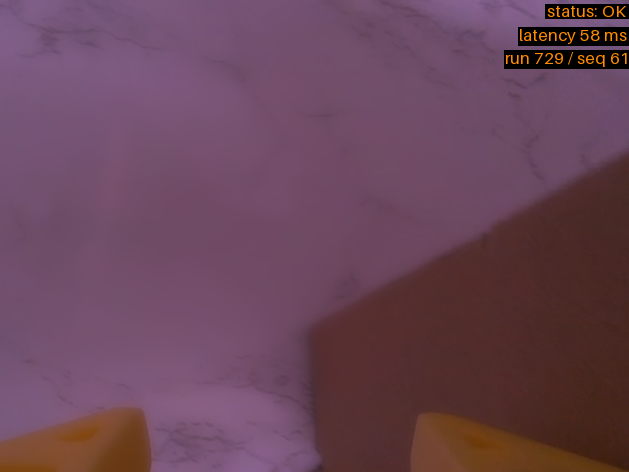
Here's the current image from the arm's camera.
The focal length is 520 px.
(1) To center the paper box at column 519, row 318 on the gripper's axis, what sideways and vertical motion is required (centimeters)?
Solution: 4.2 cm right, 2.1 cm up
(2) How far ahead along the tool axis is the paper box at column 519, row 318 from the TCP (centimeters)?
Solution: 0.9 cm
